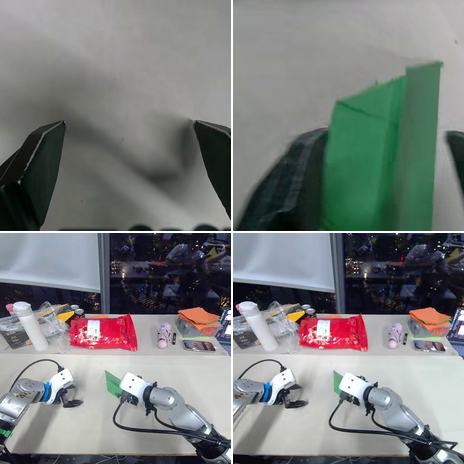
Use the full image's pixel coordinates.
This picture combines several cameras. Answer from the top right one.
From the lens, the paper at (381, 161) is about 117mm away.
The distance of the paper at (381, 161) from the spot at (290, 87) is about 58mm.
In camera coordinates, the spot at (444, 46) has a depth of 180mm.
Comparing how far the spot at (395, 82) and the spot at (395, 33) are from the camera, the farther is the spot at (395, 33).
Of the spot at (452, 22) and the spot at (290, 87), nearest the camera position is the spot at (290, 87).
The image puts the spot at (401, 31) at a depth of 175mm.
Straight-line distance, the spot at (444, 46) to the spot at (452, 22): 29mm.
